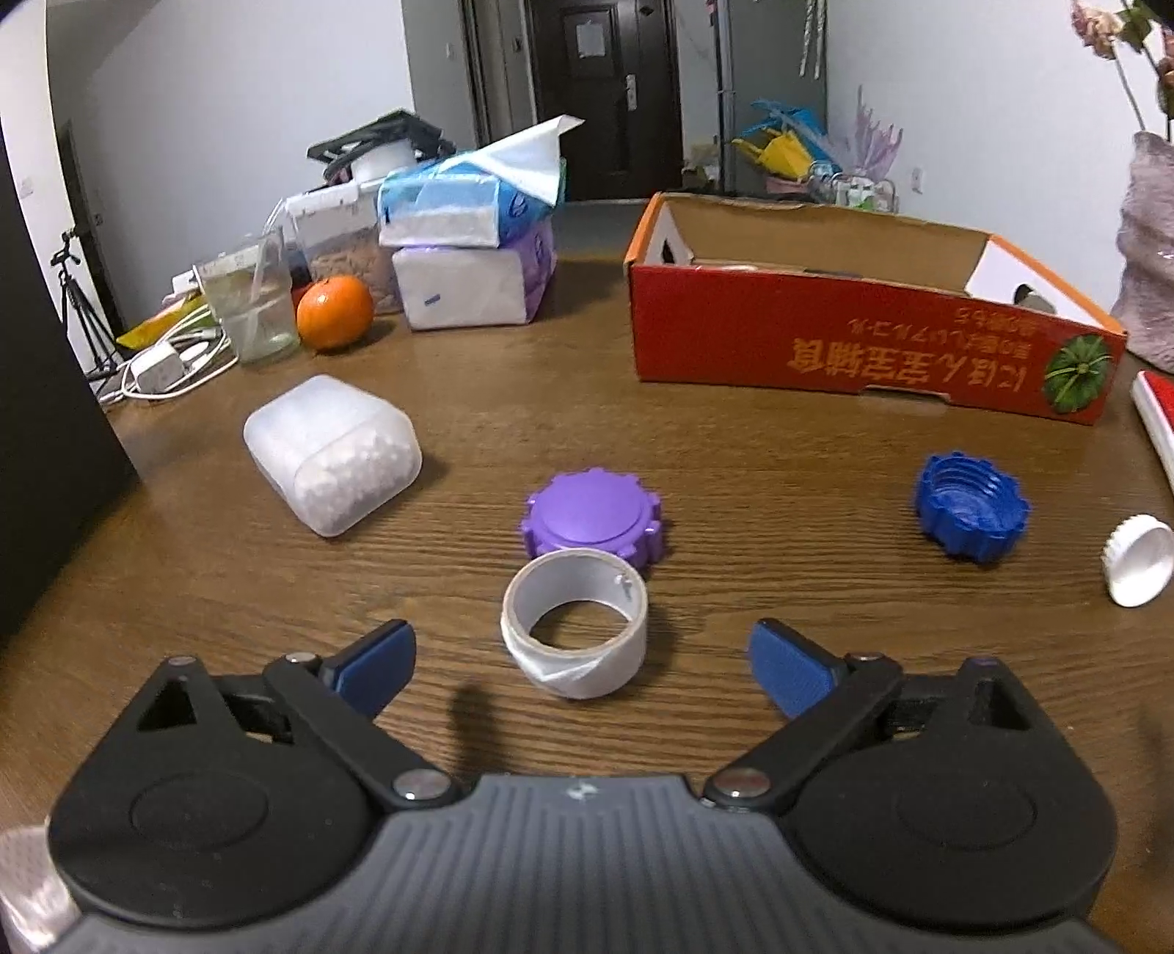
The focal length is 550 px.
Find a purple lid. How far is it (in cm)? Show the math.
Pixel: (593, 525)
Opposite edges: (528, 507), (662, 524)
Apparent size = √((662 - 528)² + (524 - 507)²) = 135 px
Physical size ≈ 5.1 cm
Depth = focal length · physical size / apparent size = 550 · 5.1 / 135 = 20.8 cm
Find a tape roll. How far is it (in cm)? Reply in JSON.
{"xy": [574, 635], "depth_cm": 18.5}
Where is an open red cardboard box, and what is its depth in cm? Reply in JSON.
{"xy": [866, 330], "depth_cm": 25.6}
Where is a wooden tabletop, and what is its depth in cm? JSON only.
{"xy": [734, 470], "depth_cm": 24.4}
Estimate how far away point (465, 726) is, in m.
0.160
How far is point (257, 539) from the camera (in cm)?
23.6
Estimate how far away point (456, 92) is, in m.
2.459
